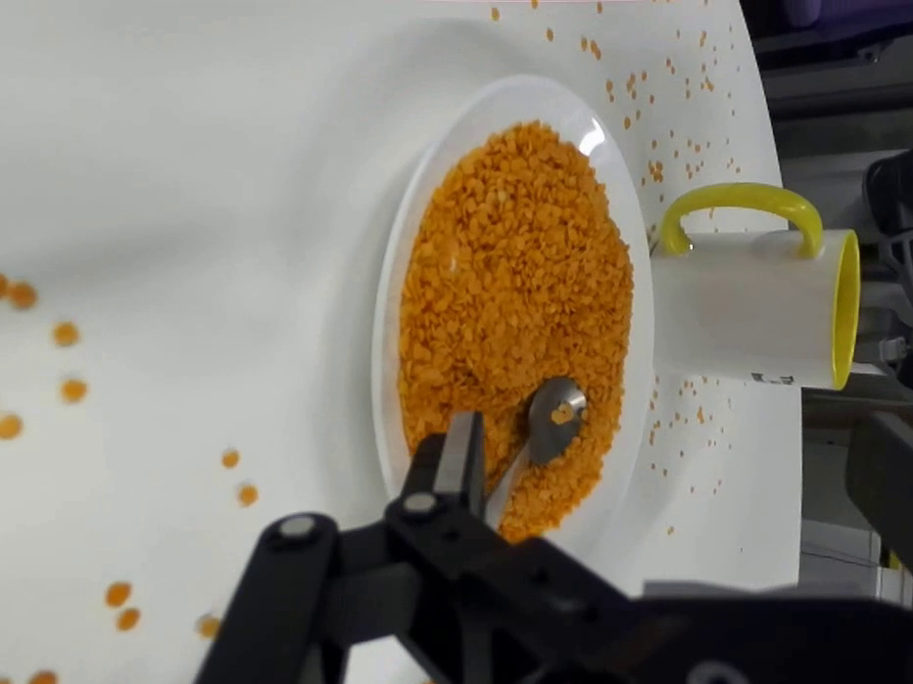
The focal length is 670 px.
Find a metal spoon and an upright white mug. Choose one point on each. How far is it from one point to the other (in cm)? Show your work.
Metal spoon: pixel (557, 415), depth ~ 25.0 cm
Upright white mug: pixel (746, 303), depth ~ 32.5 cm
Offset in the image plane ~ 10.6 cm
Depth offset = 32.5 - 25.0 = 7.5 cm
Total distance = sqrt(offset in the image plane**2 + depth offset**2) = sqrt(10.6**2 + 7.5**2) = 13.0 cm
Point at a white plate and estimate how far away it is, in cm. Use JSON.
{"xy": [388, 342], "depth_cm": 17.6}
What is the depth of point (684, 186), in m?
0.402
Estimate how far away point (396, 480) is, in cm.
18.0
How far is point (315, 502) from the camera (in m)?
0.176
